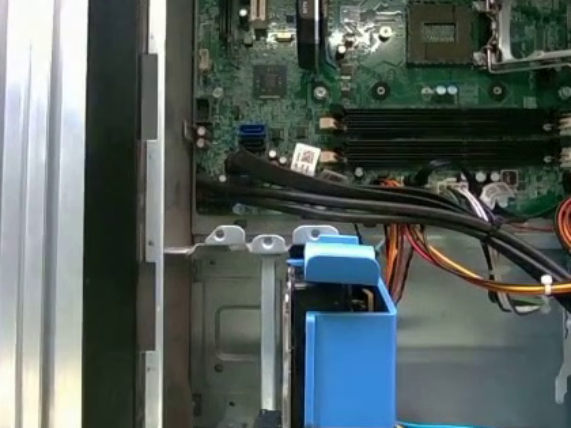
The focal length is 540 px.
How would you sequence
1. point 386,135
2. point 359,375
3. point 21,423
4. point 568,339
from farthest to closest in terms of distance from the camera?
1. point 21,423
2. point 386,135
3. point 568,339
4. point 359,375

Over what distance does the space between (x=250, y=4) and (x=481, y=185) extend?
0.610 feet

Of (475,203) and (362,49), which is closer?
(475,203)

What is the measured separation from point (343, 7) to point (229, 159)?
12.9 centimetres

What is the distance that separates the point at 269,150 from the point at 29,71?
0.592 ft

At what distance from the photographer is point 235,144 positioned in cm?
34.7

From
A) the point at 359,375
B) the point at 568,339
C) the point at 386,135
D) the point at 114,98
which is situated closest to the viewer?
the point at 359,375

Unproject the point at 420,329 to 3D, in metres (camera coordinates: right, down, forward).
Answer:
(0.090, 0.077, 0.354)

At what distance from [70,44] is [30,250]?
14.5 cm

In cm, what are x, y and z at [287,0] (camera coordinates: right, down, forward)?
(0.1, -13.8, 34.8)

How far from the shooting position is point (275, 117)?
347 millimetres

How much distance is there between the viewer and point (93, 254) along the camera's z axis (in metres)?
0.189

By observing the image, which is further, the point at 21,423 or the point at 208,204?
the point at 21,423

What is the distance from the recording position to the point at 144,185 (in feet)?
0.641

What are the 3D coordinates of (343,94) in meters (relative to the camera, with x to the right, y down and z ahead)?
(0.037, -0.077, 0.345)

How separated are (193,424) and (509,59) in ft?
1.003

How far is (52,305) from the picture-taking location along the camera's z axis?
36.6 centimetres

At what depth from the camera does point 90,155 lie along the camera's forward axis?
0.191 metres

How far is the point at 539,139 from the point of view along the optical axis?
0.334 metres

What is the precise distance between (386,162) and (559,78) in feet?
0.412

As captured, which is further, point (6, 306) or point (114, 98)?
point (6, 306)

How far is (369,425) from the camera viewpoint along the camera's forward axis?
11.3 cm

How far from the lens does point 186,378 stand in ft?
1.092
